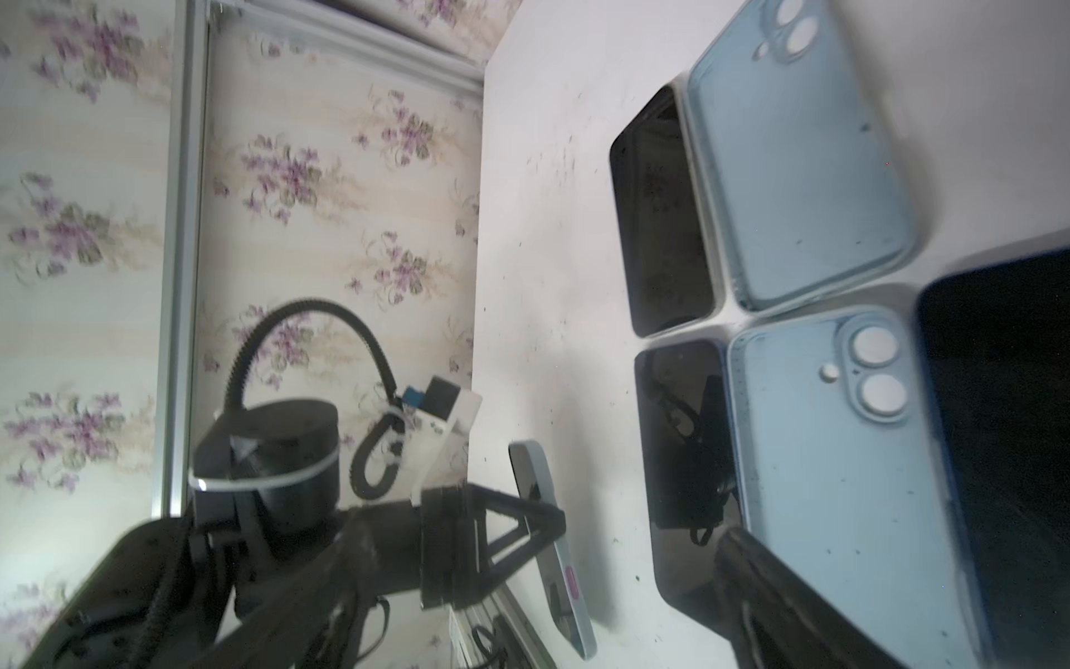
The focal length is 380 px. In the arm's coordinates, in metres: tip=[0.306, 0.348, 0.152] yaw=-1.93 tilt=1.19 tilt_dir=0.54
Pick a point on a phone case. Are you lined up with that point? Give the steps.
Phone case: pixel (841, 475)
Going straight down, the gripper lands at: (833, 482)
Error right in the image ≈ 0.004 m
Error up in the image ≈ 0.004 m
Image right, in the arm's axes = (cos(yaw), sin(yaw)) = (cos(-1.93), sin(-1.93)) = (-0.352, -0.936)
Image up, in the arm's axes = (-sin(yaw), cos(yaw)) = (0.936, -0.352)
Move = error right × image right + error up × image up = 0.004 × (-0.352, -0.936) + 0.004 × (0.936, -0.352) = (0.002, -0.005) m
Goal = tip + move = (0.306, 0.348) + (0.002, -0.005) = (0.308, 0.343) m
Distance to move = √(0.002² + (-0.005)²) = 0.005 m
Lined up (within 0.02 m)? 0.005 < 0.02, so yes
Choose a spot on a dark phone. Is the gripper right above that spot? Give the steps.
Dark phone: pixel (666, 270)
Going straight down, the gripper lands at: (833, 482)
Error right in the image ≈ -0.079 m
Error up in the image ≈ 0.109 m
Image right, in the arm's axes = (cos(yaw), sin(yaw)) = (cos(-1.93), sin(-1.93)) = (-0.352, -0.936)
Image up, in the arm's axes = (-sin(yaw), cos(yaw)) = (0.936, -0.352)
Move = error right × image right + error up × image up = -0.079 × (-0.352, -0.936) + 0.109 × (0.936, -0.352) = (0.130, 0.036) m
Goal = tip + move = (0.306, 0.348) + (0.130, 0.036) = (0.436, 0.384) m
Distance to move = √(0.130² + 0.036²) = 0.135 m
Lined up (within 0.02 m)? 0.135 ≥ 0.02, so no
